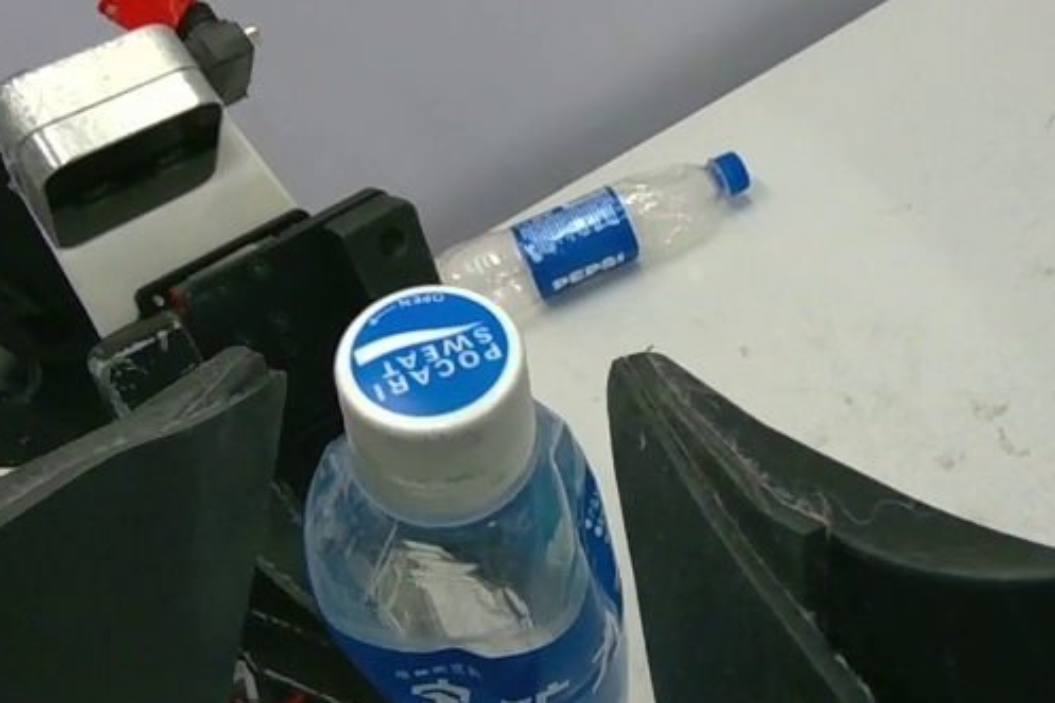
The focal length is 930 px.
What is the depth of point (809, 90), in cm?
72.2
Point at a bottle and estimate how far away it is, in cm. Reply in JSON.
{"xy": [644, 217], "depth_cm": 69.2}
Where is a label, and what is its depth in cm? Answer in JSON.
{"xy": [576, 243], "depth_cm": 63.8}
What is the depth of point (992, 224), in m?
0.578
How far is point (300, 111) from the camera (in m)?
0.686
